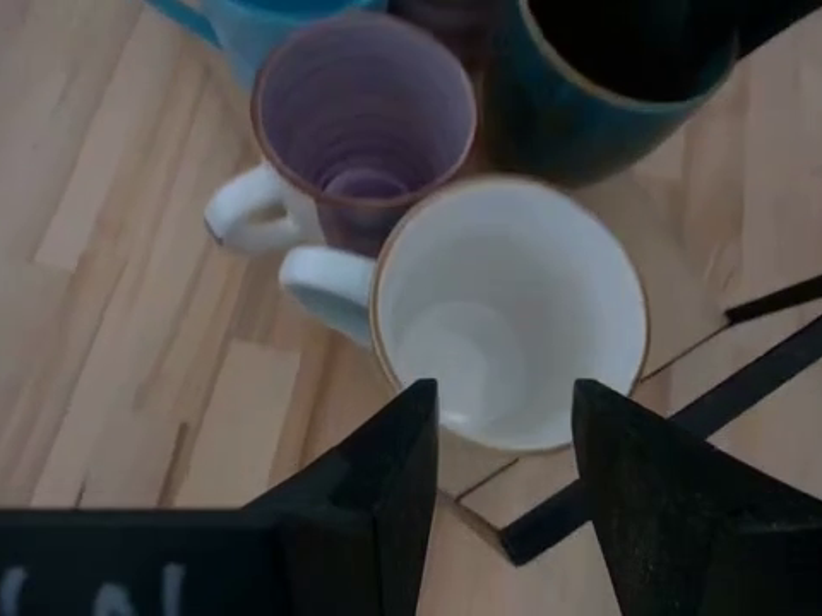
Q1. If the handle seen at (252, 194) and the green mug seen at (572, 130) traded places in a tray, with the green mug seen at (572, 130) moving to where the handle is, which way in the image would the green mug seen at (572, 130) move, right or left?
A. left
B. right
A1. A

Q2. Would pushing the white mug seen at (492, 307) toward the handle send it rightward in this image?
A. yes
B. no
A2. B

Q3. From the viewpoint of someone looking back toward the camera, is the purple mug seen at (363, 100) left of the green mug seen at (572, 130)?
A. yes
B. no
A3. B

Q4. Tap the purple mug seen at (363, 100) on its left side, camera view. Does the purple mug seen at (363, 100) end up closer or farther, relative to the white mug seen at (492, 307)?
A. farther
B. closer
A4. B

